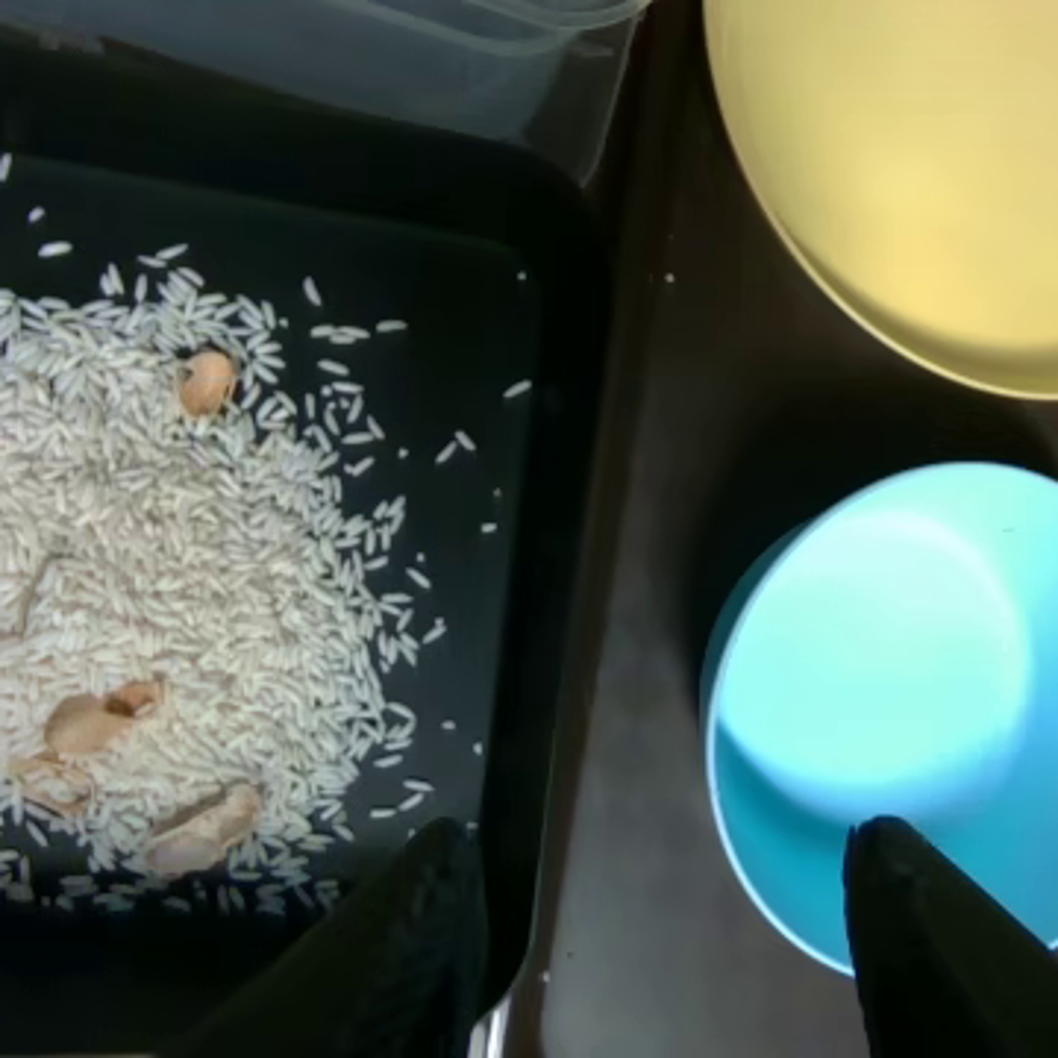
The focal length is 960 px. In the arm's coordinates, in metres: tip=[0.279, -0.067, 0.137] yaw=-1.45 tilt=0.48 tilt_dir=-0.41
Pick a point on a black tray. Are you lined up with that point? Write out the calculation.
Black tray: pixel (436, 230)
Spot straight below the gripper: (502, 643)
Offset right in the image ≈ -0.016 m
Offset up in the image ≈ 0.098 m
Image right, in the arm's axes = (cos(yaw), sin(yaw)) = (cos(-1.45), sin(-1.45)) = (0.121, -0.993)
Image up, in the arm's axes = (-sin(yaw), cos(yaw)) = (0.993, 0.121)
Move = offset right · image right + offset up · image up = -0.016 · (0.121, -0.993) + 0.098 · (0.993, 0.121) = (0.095, 0.028) m
Target = tip + move = (0.279, -0.067) + (0.095, 0.028) = (0.374, -0.039) m
Distance to move = √(0.095² + 0.028²) = 0.099 m
Lined up (within 0.02 m)? 0.099 ≥ 0.02, so no
